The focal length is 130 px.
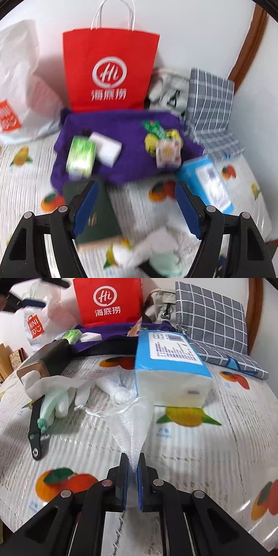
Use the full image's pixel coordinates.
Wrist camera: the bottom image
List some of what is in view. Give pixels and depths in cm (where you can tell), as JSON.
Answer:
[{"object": "fruit-print tablecloth", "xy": [204, 460], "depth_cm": 12.2}, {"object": "black strap", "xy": [36, 432], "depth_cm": 12.9}, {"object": "white mesh bag", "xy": [129, 423]}, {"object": "blue tissue pack", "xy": [170, 363], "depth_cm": 13.3}]

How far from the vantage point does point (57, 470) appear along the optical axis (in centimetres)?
11.6

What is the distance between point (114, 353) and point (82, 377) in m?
0.099

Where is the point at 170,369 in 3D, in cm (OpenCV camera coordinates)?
(3.3, -4.9, 12.7)

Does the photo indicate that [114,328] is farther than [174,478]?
Yes

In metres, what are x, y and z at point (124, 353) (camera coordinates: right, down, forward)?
(-0.032, -0.143, 0.272)

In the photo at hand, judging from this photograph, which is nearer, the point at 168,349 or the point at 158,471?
the point at 158,471

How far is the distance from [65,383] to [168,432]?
145 mm

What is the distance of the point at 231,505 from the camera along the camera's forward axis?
8.6 centimetres

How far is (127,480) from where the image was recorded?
79mm

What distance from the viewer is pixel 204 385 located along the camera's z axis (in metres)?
0.135

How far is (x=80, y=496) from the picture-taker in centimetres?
6.3

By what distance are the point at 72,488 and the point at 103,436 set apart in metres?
0.067

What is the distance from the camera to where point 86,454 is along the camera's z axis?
0.129 meters

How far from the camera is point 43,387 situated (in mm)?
151

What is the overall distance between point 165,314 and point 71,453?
18.52 inches

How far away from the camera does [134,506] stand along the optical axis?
98 millimetres

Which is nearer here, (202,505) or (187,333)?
(202,505)
